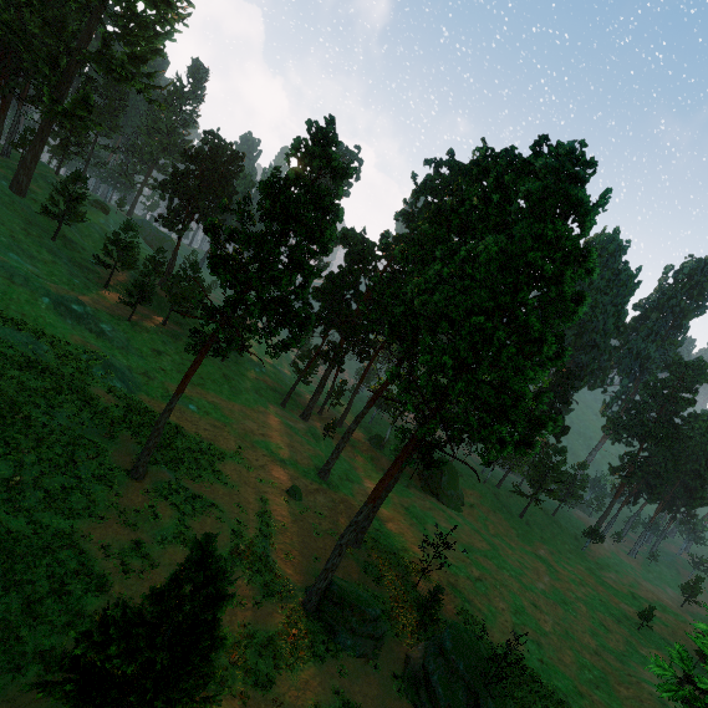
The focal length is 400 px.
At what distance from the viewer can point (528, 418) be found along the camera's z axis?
21685 mm

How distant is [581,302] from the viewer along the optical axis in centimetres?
2181

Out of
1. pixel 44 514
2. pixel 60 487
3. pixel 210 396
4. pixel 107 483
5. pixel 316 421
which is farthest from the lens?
pixel 316 421

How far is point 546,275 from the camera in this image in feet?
61.5

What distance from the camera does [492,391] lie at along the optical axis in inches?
861

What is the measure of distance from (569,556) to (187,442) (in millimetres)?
60282

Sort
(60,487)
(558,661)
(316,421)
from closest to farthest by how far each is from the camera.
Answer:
1. (60,487)
2. (558,661)
3. (316,421)

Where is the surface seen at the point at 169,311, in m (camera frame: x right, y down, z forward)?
(-22.69, -5.15, 50.56)

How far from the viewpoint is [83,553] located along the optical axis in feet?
63.3

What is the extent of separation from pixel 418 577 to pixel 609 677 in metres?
19.7

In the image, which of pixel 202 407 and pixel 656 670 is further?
pixel 202 407

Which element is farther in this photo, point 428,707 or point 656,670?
point 428,707

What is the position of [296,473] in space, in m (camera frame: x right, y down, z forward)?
(-5.66, 12.01, 39.69)

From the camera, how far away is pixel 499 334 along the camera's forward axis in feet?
61.0

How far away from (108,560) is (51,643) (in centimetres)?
457

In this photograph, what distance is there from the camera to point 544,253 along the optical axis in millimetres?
20776

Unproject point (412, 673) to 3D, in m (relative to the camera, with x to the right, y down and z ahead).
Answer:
(3.53, 19.16, 22.91)

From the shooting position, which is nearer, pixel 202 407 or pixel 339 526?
pixel 339 526

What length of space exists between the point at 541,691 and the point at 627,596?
39.8 meters

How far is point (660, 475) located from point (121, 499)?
8312 cm

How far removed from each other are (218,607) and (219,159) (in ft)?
204

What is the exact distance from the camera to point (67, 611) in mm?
16739

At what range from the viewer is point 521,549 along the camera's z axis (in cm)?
5433
